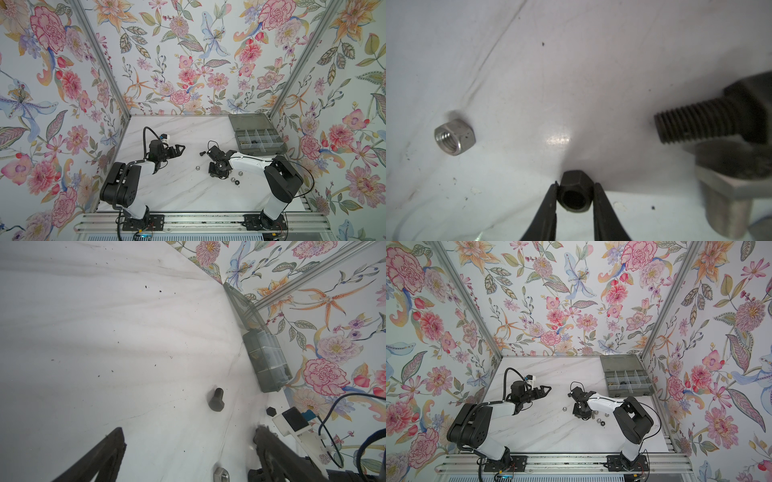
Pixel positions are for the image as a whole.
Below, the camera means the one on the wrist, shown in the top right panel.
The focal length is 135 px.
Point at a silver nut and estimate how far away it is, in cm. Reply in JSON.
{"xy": [454, 136], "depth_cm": 9.6}
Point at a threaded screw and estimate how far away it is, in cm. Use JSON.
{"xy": [699, 123], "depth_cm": 5.5}
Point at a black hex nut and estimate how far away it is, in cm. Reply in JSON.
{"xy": [575, 194], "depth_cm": 9.2}
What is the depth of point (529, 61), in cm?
7.8
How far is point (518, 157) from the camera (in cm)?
10.6
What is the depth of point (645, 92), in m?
0.070
